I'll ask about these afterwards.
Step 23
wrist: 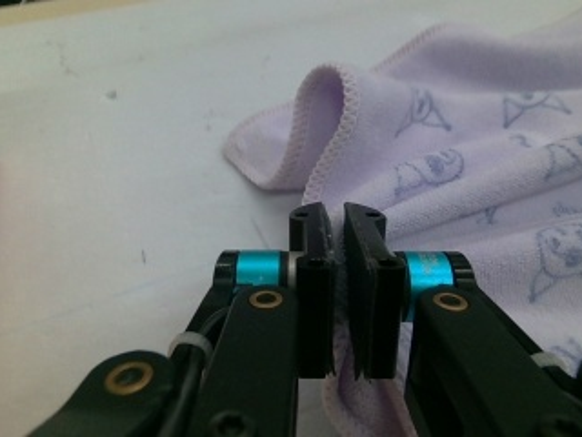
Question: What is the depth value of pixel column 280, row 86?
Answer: approximately 20.5 cm

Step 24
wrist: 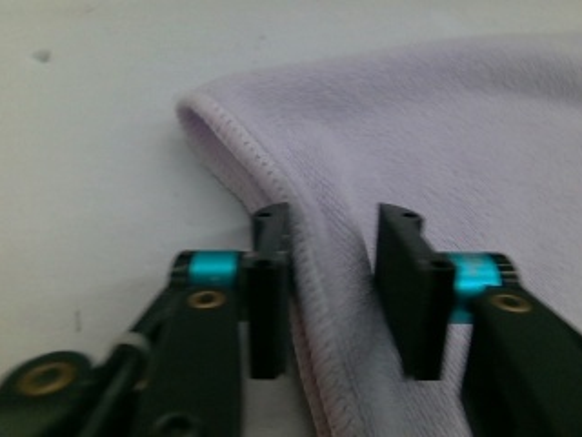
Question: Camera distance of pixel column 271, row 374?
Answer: approximately 7.4 cm

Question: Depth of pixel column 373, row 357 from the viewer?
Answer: approximately 8.6 cm

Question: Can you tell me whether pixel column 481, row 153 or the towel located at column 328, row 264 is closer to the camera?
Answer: the towel located at column 328, row 264

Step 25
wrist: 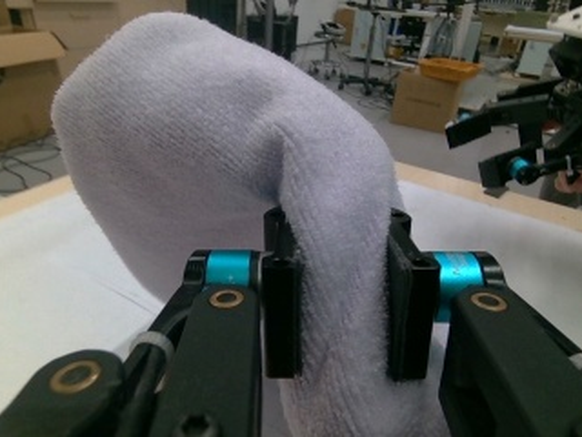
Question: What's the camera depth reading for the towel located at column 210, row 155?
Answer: approximately 9.3 cm

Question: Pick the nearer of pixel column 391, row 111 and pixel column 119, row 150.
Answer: pixel column 119, row 150

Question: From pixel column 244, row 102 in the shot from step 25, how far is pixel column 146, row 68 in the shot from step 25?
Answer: approximately 2.5 cm

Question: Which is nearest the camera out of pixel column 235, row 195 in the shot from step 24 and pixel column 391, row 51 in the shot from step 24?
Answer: pixel column 235, row 195 in the shot from step 24

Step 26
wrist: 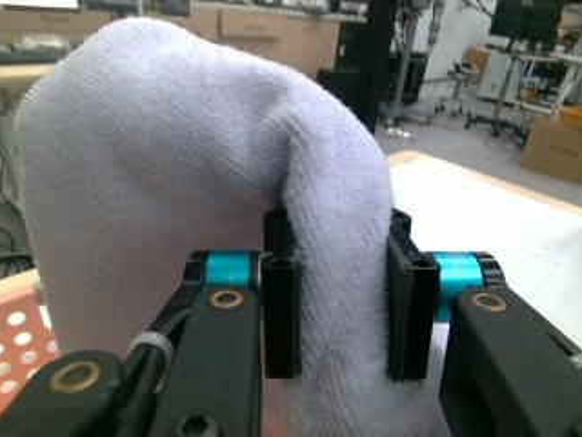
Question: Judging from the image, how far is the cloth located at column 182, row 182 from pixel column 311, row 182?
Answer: approximately 3.3 cm

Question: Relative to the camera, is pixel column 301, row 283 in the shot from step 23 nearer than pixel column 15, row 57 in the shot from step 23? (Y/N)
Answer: Y

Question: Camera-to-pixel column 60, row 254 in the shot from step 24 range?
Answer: approximately 10.5 cm

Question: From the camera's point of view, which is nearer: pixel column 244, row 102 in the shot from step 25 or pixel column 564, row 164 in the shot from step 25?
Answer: pixel column 244, row 102 in the shot from step 25

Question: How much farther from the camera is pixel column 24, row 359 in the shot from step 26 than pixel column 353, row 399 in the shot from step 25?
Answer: 17.5 cm

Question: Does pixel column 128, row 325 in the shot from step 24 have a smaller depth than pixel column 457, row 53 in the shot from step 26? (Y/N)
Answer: Y

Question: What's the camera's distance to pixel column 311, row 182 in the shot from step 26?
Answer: approximately 8.4 cm

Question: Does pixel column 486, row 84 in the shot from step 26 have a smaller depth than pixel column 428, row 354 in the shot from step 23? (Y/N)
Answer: N

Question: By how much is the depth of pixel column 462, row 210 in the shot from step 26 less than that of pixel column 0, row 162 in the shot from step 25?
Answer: 125.5 cm

